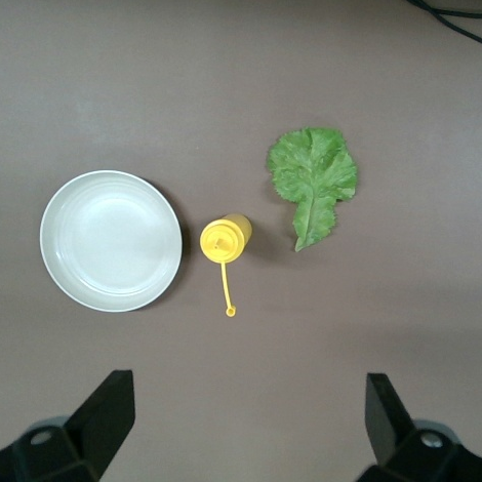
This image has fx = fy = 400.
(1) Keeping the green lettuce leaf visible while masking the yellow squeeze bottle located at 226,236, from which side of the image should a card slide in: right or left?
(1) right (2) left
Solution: 2
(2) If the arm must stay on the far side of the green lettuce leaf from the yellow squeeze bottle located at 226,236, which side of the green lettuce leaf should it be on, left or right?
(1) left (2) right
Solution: 2
